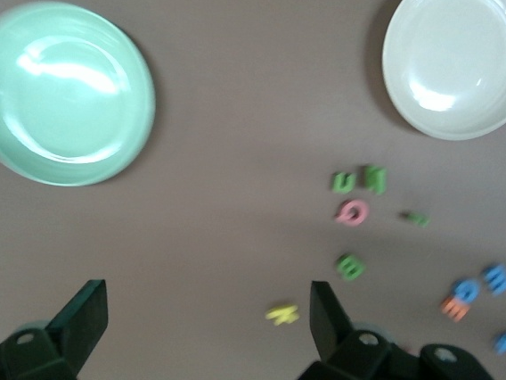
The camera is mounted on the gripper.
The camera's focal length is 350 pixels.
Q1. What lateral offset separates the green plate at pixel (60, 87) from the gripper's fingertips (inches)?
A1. My estimate is 7.3 in left.

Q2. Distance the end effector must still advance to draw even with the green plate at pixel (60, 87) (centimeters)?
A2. About 24.5 cm along the axis.

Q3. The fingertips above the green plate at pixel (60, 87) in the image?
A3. No.

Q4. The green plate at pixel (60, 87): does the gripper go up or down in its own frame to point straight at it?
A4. It's up.

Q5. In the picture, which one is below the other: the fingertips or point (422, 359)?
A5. Point (422, 359) appears below the fingertips in the picture.

